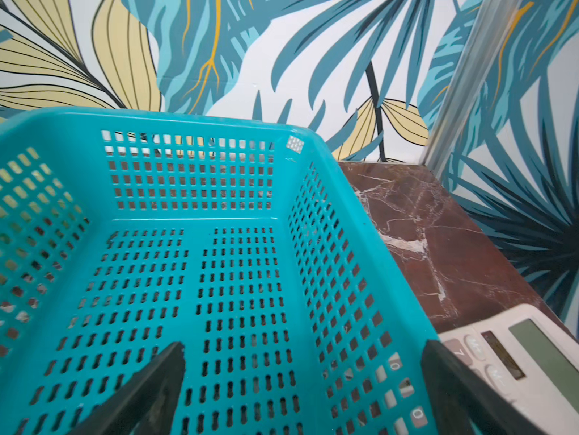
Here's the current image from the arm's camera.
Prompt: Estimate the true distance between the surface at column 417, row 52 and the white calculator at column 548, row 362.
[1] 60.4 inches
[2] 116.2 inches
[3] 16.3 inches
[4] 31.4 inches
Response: 3

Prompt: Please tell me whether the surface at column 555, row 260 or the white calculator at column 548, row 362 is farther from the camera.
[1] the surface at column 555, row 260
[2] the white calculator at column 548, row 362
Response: 1

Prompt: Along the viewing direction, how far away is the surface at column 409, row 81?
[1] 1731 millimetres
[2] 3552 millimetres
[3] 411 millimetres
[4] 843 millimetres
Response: 3

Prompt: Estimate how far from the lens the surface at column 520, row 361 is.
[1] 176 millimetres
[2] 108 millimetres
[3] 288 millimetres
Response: 1

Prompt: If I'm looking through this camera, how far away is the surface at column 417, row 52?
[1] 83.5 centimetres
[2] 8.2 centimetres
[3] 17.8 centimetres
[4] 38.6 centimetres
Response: 4

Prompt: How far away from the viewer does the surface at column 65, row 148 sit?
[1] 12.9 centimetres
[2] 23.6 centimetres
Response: 2

